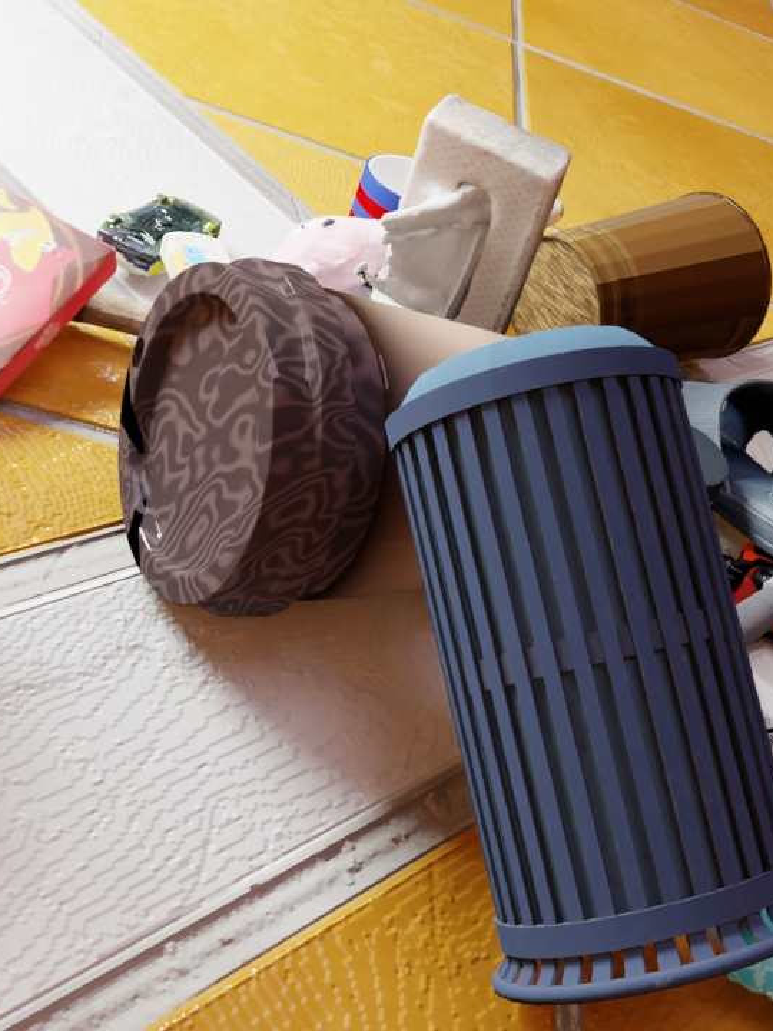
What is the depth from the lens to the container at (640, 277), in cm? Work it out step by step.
Edges: (522, 288), (771, 287)
Physical span parallel to the image plane ≈ 18.9 cm
Span in the image = √((771 − 522)² + (288 − 287)²) = 249 px
Focal length ≈ 1310 px
Depth = focal length × physical span ÷ span in the image = 1310 × 18.9 ÷ 249 = 99.4 cm
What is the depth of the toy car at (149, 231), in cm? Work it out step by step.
Edges: (121, 259), (207, 212)
Physical span parallel to the image plane ≈ 6.5 cm
Span in the image = √((207 − 121)² + (259 − 212)²) = 98 px
Depth = focal length × physical span ÷ span in the image = 1310 × 6.5 ÷ 98 = 86.9 cm
